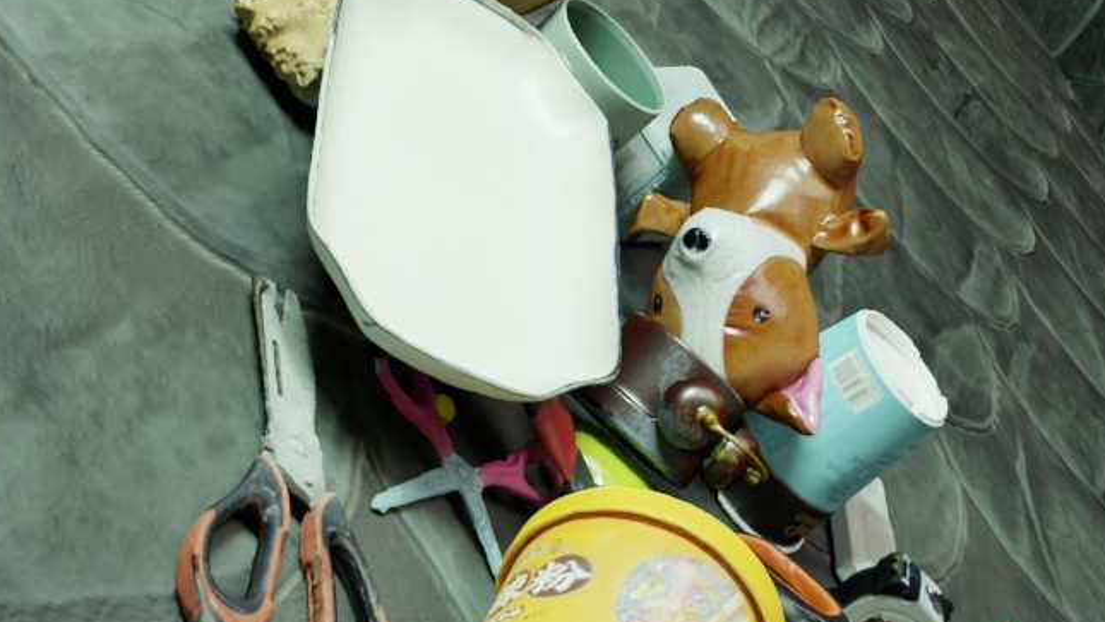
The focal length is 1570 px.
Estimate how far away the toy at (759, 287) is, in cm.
86.9
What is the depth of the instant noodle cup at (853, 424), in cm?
90.9
